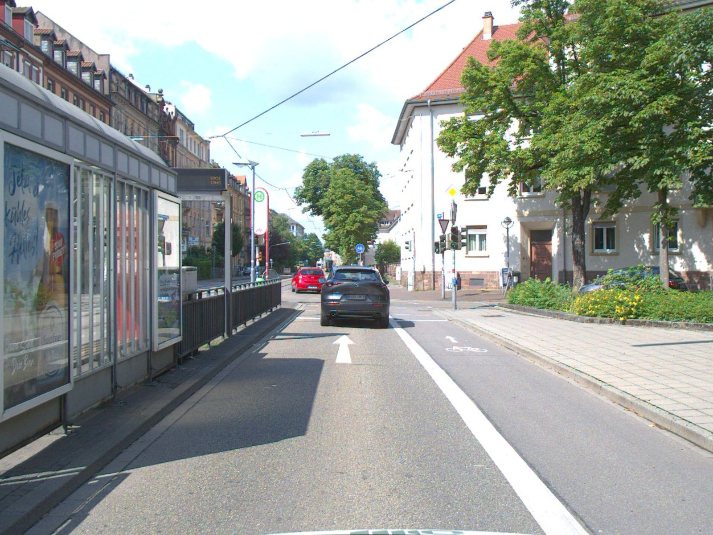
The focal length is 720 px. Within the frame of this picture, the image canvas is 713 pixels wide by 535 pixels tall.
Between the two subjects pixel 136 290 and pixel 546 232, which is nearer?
pixel 136 290

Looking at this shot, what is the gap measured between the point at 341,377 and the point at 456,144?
25.0 m

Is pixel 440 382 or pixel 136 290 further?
pixel 440 382

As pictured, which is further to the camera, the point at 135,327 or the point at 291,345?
the point at 291,345

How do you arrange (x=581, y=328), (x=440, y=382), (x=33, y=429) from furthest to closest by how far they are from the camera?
(x=581, y=328) > (x=440, y=382) > (x=33, y=429)

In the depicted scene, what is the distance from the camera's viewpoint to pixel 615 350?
12165 millimetres

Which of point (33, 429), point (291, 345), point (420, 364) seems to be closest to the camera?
point (33, 429)

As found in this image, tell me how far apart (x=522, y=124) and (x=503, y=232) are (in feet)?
20.7

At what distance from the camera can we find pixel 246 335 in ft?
48.7

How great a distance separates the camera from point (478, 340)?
610 inches

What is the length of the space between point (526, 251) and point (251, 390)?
106ft

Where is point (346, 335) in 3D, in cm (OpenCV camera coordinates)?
(-22, 145, 1625)

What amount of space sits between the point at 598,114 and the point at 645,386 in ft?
51.8

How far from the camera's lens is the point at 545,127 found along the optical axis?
3189cm

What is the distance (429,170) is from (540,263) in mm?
7938

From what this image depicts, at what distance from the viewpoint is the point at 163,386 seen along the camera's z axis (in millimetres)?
8692

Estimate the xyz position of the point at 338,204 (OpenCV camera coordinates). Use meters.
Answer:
(-1.68, -5.74, 69.08)

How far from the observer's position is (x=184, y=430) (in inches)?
266

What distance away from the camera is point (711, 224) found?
3363 cm

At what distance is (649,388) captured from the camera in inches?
340

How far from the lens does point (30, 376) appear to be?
522 centimetres

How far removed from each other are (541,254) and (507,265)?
6.38ft

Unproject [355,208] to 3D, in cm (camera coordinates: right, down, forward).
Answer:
(-12, -544, 6946)
